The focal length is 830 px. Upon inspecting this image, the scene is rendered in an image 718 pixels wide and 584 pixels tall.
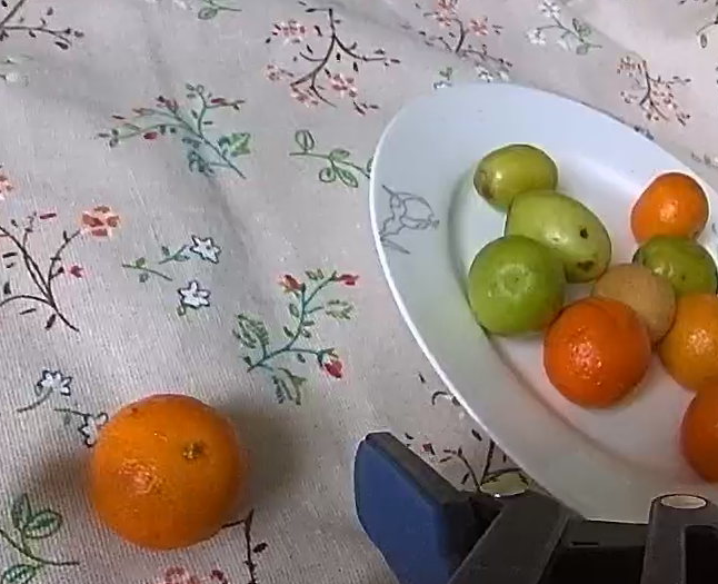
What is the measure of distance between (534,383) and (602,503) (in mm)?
44

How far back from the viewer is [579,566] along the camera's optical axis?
0.09 m

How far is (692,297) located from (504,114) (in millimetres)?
107

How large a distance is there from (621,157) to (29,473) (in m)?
0.27

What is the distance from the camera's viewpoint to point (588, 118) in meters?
0.34

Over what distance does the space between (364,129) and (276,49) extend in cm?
4.7

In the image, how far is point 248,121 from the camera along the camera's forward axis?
0.28 meters

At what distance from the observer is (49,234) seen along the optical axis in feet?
0.70

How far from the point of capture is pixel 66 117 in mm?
242

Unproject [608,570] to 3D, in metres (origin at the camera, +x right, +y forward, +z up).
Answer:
(0.031, 0.094, -0.033)

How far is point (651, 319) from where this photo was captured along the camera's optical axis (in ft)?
0.82

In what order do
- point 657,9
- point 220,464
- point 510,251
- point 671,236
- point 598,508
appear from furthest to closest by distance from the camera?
point 657,9 > point 671,236 > point 510,251 > point 598,508 > point 220,464

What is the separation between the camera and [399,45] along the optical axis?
1.081 ft

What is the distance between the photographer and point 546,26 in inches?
15.84

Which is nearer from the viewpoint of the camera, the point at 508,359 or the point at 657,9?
the point at 508,359

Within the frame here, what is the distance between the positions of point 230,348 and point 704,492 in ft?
0.50

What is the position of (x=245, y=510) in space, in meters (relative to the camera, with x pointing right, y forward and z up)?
(-0.025, 0.185, -0.050)

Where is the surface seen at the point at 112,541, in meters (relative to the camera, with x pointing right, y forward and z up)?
(-0.052, 0.169, -0.055)

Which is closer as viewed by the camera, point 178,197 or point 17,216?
point 17,216

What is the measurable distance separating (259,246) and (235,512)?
0.288 feet

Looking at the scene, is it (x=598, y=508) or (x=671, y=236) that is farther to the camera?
(x=671, y=236)

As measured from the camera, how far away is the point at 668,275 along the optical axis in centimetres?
27.6

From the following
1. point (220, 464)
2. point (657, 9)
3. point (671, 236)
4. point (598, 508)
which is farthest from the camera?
point (657, 9)
